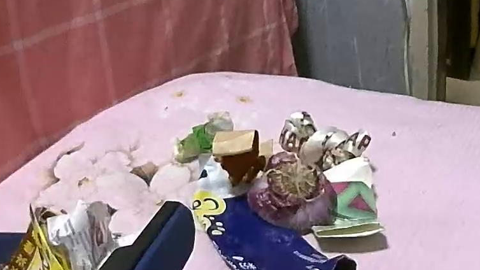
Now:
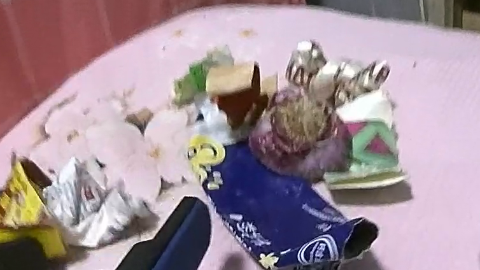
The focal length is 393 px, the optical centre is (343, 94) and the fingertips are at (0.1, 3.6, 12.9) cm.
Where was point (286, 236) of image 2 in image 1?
out of view
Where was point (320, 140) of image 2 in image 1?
[310, 197]
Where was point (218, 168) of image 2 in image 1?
[220, 218]
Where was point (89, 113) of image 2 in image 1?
[97, 163]
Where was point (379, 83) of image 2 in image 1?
[361, 150]
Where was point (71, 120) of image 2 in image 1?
[80, 167]
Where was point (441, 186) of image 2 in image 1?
[414, 237]
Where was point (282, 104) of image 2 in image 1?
[277, 166]
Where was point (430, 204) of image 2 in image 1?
[403, 252]
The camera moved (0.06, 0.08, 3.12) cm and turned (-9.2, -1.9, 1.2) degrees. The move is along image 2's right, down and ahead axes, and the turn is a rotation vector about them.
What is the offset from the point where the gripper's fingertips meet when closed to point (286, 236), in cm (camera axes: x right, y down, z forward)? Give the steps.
Same point in image 1: out of view, so can't triangulate
Depth by eye ~ 12.3 cm
Right of the camera ~ -1.9 cm
Down from the camera ~ 4.7 cm
Offset = (right, down, depth) - fingertips = (-1.9, 4.7, 12.3) - (0.1, 3.6, 12.9) = (-2.0, 1.1, -0.6) cm
Between the fingers? yes
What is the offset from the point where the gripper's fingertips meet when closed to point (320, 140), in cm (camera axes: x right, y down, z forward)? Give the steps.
Same point in image 1: (310, 197)
Lens distortion: small
Corrected for the turn = (310, 197) rotated by (9.2, 1.9, -1.2) degrees = (325, 132)
Disparity in y = 132 - 140 = -8 px, too small to triangulate
Depth by eye ~ 17.2 cm
Right of the camera = (x - centre x) * depth / focal length = (320 - 343) * 17.2 / 393 = -1.0 cm
Down from the camera = (y - centre y) * depth / focal length = (140 - 94) * 17.2 / 393 = 2.0 cm
Offset = (right, down, depth) - fingertips = (-1.0, 2.0, 17.2) - (0.1, 3.6, 12.9) = (-1.1, -1.6, 4.3) cm
Between the fingers? no
